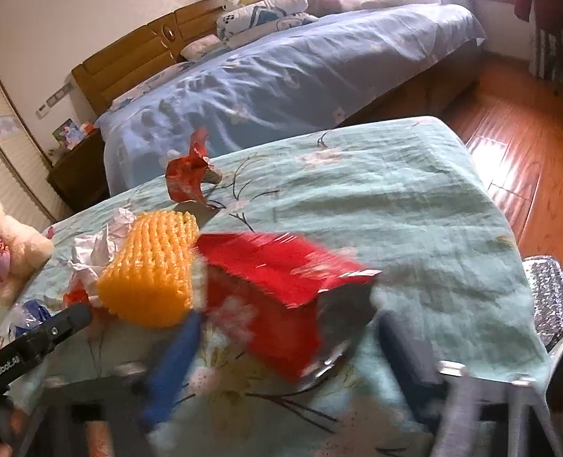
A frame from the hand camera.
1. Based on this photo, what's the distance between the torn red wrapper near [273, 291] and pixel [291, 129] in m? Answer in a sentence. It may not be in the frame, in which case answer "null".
The vector from the torn red wrapper near [273, 291] to pixel [291, 129] has a length of 0.507 m.
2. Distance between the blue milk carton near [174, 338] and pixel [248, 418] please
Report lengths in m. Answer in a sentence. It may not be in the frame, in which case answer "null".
null
